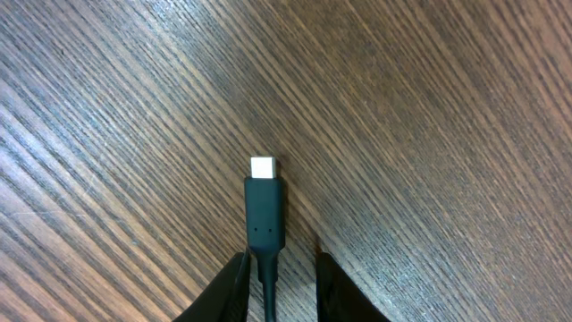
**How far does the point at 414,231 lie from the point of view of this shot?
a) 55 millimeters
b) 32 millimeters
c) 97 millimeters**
c)

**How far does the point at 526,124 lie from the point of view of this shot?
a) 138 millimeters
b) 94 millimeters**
b)

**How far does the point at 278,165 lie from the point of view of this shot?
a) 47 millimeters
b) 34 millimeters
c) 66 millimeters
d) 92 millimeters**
d)

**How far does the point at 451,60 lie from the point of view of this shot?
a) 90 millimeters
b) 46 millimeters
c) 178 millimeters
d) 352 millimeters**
a)

